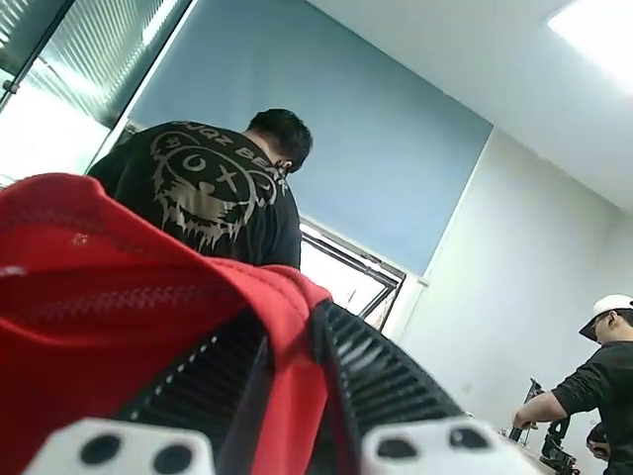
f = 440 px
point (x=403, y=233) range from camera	2.43 metres
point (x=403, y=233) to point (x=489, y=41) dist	1.01 metres
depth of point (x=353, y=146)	2.38 metres
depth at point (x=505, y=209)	2.61 metres
